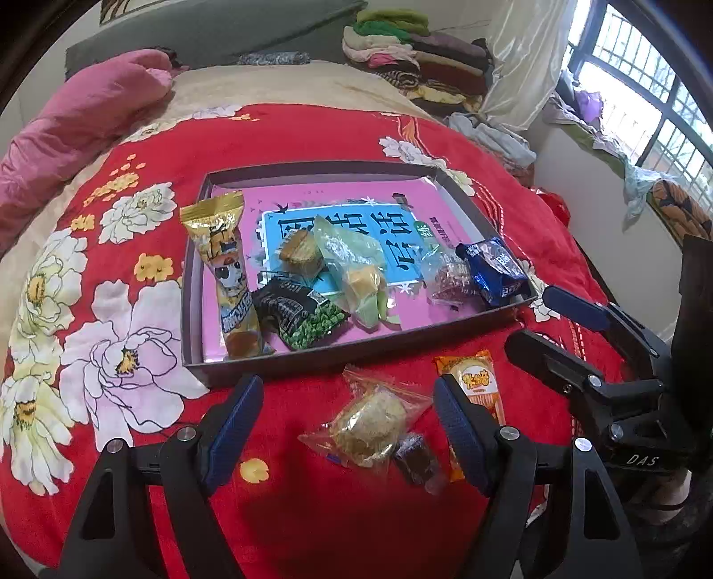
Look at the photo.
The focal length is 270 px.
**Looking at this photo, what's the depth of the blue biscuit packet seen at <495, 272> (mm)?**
~205 mm

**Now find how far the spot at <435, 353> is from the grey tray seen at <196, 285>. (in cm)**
~19.8 cm

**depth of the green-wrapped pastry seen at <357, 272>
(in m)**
~0.199 m

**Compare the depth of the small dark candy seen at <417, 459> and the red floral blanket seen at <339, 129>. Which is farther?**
the red floral blanket

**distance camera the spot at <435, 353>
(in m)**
~0.211 m

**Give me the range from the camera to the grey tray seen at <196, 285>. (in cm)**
~19.5 cm

